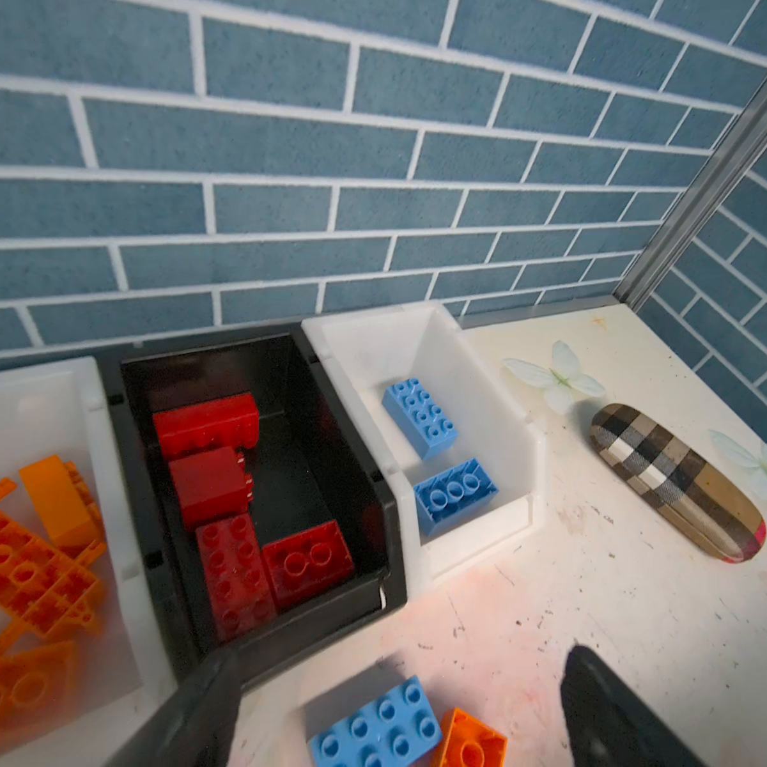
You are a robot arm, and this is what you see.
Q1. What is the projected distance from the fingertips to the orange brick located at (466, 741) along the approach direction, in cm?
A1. 6.6cm forward.

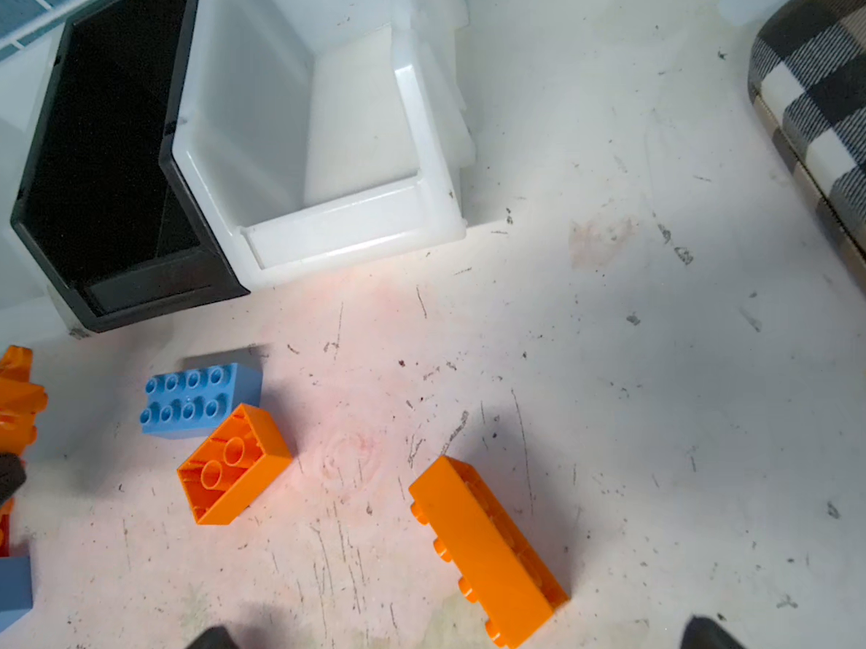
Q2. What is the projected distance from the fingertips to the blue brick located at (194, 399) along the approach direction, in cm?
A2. 16.5cm forward.

